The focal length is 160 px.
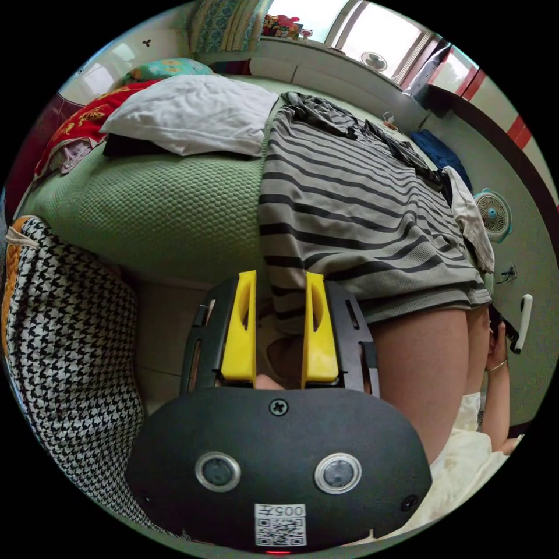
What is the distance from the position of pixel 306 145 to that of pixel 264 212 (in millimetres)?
202

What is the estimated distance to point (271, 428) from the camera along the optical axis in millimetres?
41

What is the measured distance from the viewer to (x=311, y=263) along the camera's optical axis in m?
0.212

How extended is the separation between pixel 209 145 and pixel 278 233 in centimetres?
19.3

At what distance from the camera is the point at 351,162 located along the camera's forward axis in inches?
10.87

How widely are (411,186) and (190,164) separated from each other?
487 mm

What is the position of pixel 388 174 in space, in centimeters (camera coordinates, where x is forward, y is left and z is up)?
(30.5, -26.8, 27.5)

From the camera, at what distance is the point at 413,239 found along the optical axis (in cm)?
20.1

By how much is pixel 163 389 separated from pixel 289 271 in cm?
73.9

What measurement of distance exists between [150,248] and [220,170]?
0.523 feet

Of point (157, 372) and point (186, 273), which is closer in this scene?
point (186, 273)

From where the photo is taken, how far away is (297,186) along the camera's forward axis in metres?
0.219

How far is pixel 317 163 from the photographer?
248 millimetres

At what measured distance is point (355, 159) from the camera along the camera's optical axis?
289mm

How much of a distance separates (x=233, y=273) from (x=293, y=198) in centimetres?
14.2

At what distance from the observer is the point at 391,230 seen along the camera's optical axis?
0.239 metres

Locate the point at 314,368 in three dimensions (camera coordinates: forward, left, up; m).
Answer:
(0.065, -0.014, -0.037)

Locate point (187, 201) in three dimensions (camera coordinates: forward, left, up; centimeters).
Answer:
(18.5, 12.9, 11.3)

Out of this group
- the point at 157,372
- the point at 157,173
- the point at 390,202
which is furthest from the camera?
the point at 157,372

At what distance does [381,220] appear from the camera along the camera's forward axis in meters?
0.242

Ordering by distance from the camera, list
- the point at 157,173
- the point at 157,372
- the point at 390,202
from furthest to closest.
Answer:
the point at 157,372
the point at 390,202
the point at 157,173

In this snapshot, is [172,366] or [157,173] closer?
[157,173]

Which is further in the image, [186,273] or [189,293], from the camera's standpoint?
[189,293]
